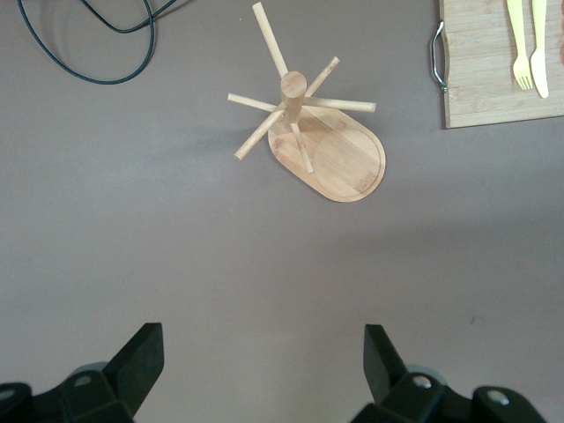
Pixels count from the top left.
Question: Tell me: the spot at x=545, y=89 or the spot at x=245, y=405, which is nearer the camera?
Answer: the spot at x=545, y=89

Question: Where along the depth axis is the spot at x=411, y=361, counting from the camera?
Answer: 65.4cm

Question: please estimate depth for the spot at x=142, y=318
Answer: 64.7cm

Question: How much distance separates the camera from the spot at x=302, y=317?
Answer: 64.5cm

